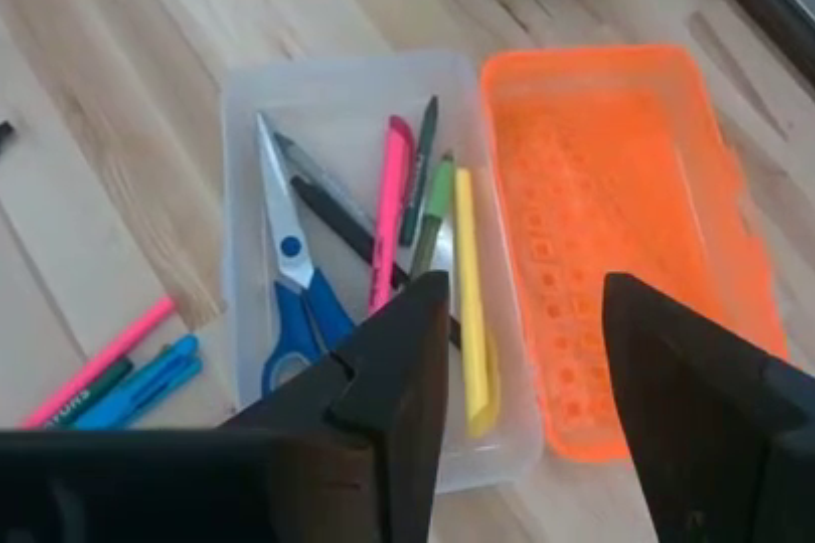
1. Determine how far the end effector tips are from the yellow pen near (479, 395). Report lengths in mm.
208 mm
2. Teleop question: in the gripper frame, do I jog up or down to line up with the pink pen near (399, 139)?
down
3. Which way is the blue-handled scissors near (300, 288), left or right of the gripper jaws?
left
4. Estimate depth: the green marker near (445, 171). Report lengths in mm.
351 mm
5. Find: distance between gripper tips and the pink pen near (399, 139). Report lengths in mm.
251 mm
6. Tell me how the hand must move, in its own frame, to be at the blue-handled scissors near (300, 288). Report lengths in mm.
93 mm left, 107 mm down, 191 mm forward
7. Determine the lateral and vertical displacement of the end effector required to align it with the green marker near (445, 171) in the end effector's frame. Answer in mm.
22 mm left, 61 mm down
